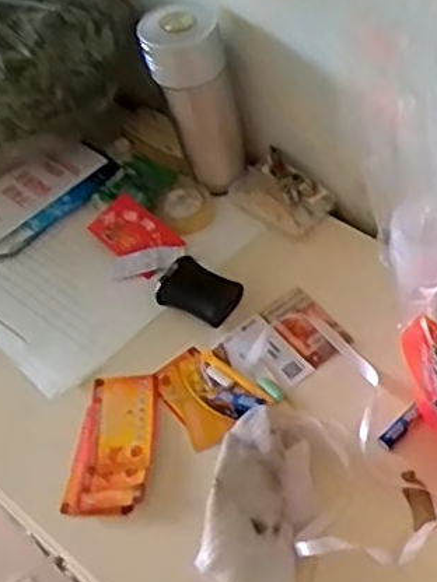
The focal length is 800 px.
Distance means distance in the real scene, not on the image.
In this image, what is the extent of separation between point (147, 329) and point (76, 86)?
245 mm

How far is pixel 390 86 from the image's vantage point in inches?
20.98

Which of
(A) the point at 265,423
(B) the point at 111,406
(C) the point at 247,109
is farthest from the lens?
(C) the point at 247,109

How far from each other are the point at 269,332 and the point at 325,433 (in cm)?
11.8

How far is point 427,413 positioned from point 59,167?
497mm

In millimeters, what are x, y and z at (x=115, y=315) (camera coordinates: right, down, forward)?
(-95, 24, 787)

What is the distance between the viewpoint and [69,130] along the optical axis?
2.807ft

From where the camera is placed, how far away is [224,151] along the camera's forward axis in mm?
828

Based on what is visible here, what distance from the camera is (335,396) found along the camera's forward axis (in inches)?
26.74

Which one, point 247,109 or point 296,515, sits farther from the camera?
point 247,109

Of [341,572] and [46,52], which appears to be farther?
[46,52]

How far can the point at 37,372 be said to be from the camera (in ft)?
2.51

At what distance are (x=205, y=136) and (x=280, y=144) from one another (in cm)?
8.0

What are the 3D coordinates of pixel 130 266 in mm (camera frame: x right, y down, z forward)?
(-83, -24, 806)

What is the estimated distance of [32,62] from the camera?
0.77m

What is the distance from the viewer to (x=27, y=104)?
789 millimetres

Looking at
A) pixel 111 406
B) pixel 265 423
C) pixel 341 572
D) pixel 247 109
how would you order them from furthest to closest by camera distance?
pixel 247 109 → pixel 111 406 → pixel 265 423 → pixel 341 572

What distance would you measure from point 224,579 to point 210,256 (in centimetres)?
33.0

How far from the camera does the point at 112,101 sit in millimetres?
839

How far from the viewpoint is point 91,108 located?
837 millimetres

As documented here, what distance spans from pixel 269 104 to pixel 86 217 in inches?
8.65

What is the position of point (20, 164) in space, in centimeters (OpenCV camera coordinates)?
(-20.0, -13.0, 87.4)
